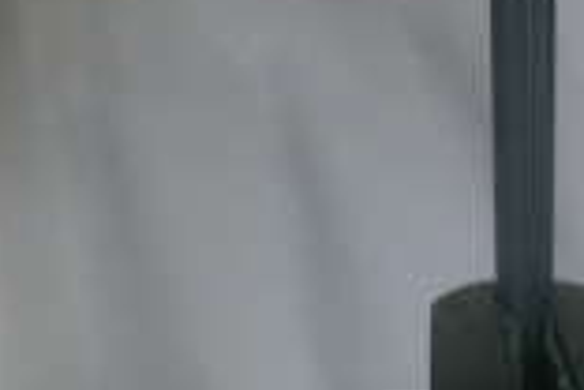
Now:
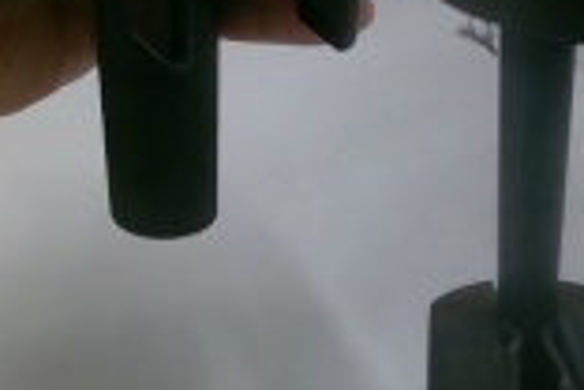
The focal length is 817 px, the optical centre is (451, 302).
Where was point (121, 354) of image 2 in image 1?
[98, 13]
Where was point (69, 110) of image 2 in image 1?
out of view
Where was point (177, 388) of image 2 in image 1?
[153, 55]
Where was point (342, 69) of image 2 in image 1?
out of view
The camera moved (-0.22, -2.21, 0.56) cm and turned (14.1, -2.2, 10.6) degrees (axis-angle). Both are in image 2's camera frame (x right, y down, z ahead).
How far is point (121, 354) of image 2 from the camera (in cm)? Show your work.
Match in image 1: (98, 13)
Lens distortion: small
Without the rotation = (98, 13) rotated by (-14.1, 2.2, -10.6) degrees = (123, 288)
Parallax in y = 288 − 354 = -66 px
Pixels from centre = 288 − 302 = -14 px
Depth = (focal length × move down − pixels from centre × move ahead) ÷ parallax = (817 × (-2.21) − (-14) × 0.56) ÷ (-66) = (-1805.57 − (-7.84)) ÷ (-66) = -1797.73 ÷ (-66) = 27.2 cm
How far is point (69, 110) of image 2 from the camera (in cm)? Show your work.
Match in image 1: out of view, so can't triangulate
Estimated depth ≈ 39.6 cm
